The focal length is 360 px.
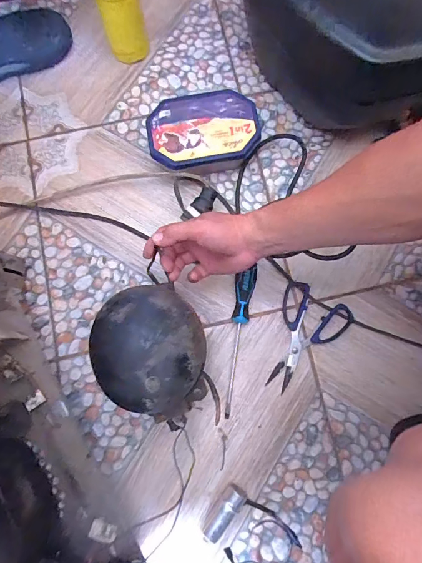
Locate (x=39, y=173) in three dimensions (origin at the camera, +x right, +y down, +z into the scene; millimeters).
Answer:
(-311, -195, 651)

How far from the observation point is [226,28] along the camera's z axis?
28.08 inches

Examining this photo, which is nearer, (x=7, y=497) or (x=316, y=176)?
(x=7, y=497)

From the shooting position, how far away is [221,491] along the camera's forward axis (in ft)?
1.761

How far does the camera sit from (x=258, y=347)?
0.583 meters

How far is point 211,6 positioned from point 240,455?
84.6 centimetres

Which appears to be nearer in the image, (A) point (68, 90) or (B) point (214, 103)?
(B) point (214, 103)

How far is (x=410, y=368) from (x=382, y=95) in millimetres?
414

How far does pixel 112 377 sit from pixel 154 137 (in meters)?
0.395

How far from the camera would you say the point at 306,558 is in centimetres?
52.5

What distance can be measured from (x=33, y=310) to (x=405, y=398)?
24.40 inches

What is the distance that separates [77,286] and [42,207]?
155 millimetres

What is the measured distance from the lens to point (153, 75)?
27.22 inches

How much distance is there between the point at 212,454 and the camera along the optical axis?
554mm

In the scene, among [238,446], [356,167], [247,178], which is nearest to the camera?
[356,167]

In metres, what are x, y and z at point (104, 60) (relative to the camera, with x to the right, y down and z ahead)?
(-0.210, -0.435, 0.708)

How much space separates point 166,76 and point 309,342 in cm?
56.1

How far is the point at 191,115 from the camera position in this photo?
0.600 m

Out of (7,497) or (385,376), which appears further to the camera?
(385,376)

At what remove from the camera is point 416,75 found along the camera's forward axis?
47.1 centimetres

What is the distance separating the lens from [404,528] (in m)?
0.224

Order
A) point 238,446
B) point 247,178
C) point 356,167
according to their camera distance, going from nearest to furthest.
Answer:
point 356,167 < point 238,446 < point 247,178

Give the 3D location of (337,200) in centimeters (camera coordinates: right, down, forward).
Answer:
(12.4, -7.9, 35.2)
